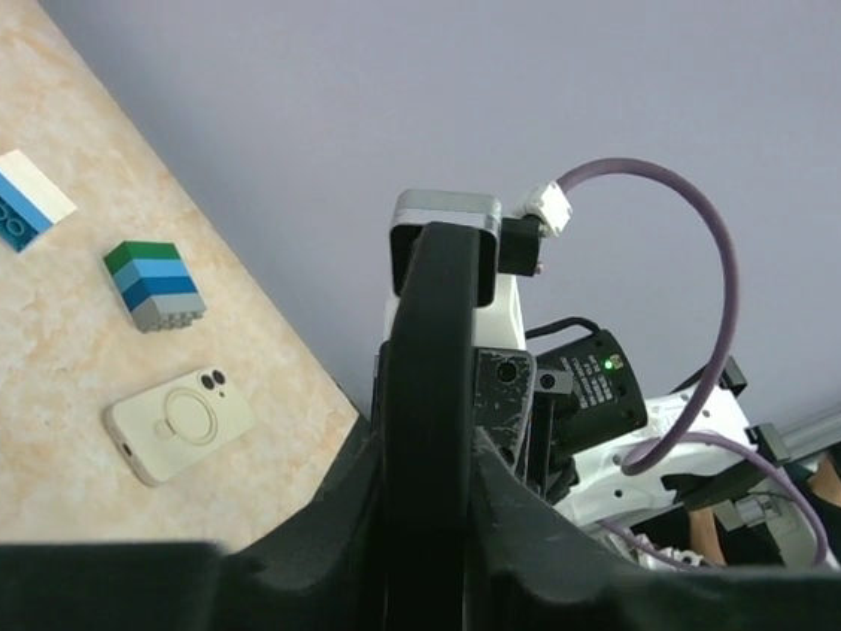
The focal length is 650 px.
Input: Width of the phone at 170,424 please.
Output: 7.4cm
